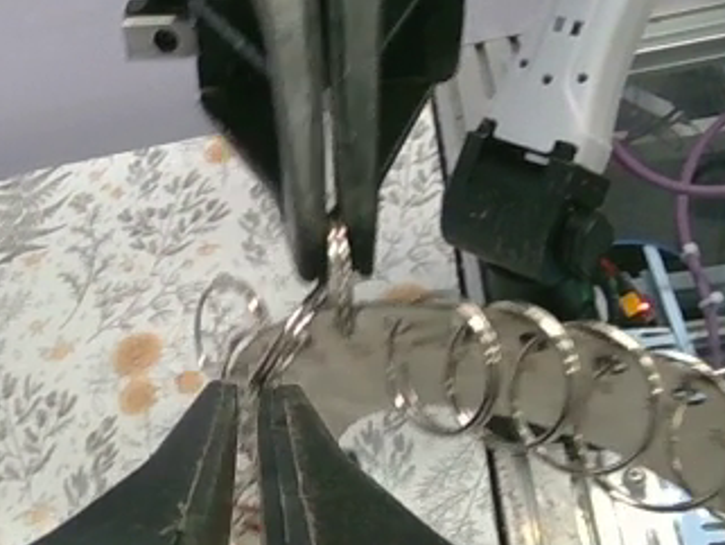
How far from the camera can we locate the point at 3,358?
2.194 ft

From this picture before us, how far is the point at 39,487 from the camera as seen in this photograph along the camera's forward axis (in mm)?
584

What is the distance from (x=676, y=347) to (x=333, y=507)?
52.3 centimetres

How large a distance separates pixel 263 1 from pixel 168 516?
0.093 meters

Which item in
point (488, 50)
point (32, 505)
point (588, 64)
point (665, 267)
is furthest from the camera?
point (488, 50)

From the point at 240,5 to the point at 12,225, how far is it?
66.4 cm

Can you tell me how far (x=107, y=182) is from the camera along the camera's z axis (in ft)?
2.596

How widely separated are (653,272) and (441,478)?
0.680 ft

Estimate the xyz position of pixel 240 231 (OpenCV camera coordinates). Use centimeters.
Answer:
(-10.1, -3.3, 71.4)

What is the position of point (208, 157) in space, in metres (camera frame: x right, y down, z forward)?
(-0.139, -0.104, 0.786)

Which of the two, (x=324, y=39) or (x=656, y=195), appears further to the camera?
(x=656, y=195)

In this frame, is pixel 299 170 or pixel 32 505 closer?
pixel 299 170

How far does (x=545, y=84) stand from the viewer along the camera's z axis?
1.610 feet

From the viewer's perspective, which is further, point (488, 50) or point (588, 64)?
point (488, 50)

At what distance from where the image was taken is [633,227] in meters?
0.645

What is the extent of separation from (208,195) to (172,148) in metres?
0.086

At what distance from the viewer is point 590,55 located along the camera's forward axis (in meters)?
0.483

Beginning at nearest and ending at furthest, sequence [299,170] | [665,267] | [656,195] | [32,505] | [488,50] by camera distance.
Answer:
[299,170] → [32,505] → [665,267] → [656,195] → [488,50]

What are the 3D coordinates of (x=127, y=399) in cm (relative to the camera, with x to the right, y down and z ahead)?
(-17.0, 9.2, 62.1)

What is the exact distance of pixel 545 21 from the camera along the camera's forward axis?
0.497 metres

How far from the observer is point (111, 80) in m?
0.818

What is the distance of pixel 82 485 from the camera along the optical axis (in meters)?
0.579

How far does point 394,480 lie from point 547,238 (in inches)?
7.00
